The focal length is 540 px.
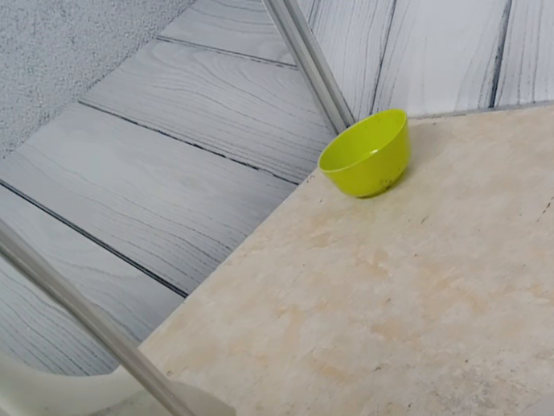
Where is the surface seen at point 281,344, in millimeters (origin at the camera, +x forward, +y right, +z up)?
(487, 4, -118)

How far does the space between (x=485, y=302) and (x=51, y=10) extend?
1.869ft

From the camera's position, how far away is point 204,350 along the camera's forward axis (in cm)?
56.0

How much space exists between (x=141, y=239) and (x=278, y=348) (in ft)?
1.043

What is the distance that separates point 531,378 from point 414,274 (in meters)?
0.161

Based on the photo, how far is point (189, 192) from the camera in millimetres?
769

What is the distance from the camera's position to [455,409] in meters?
0.315

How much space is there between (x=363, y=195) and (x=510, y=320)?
11.45 inches

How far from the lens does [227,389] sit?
1.573 ft

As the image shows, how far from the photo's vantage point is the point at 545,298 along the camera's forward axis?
343 millimetres

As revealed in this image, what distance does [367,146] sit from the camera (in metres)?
0.667

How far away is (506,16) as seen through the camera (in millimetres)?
577

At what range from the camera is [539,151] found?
1.605ft

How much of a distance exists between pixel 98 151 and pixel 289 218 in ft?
0.778

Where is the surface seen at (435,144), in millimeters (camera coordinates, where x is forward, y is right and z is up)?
(623, 183, 64)

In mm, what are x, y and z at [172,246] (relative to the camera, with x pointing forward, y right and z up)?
(755, -133, -55)

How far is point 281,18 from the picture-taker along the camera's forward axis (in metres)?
0.807
